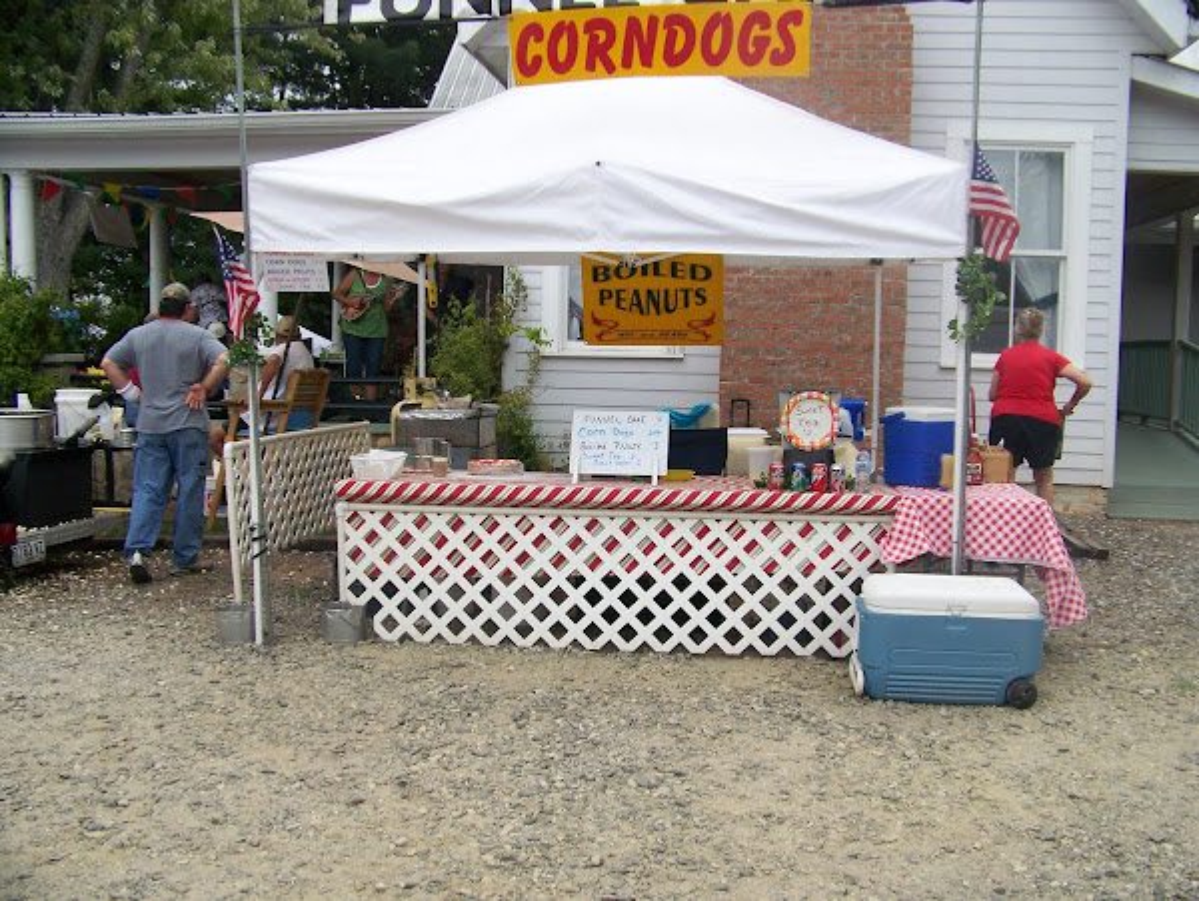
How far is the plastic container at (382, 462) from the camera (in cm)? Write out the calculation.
Endpoints: (349, 462), (405, 462)
True size ~ 29.2 cm
Size in pixels = 405 - 349 = 56 px
Focal length ~ 1160 px
Depth = focal length * true size / size in pixels = 1160 * 29.2 / 56 = 604.9 cm
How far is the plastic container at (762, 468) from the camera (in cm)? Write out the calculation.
Endpoints: (765, 444), (765, 487)
True size ~ 23.0 cm
Size in pixels = 487 - 444 = 43 px
Depth = focal length * true size / size in pixels = 1160 * 23.0 / 43 = 620.5 cm
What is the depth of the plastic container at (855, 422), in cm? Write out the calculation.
Endpoints: (854, 397), (854, 441)
True size ~ 27.4 cm
Size in pixels = 441 - 397 = 44 px
Depth = focal length * true size / size in pixels = 1160 * 27.4 / 44 = 722.4 cm
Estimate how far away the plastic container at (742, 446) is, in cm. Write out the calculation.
Endpoints: (745, 427), (745, 476)
True size ~ 27.7 cm
Size in pixels = 476 - 427 = 49 px
Depth = focal length * true size / size in pixels = 1160 * 27.7 / 49 = 655.8 cm
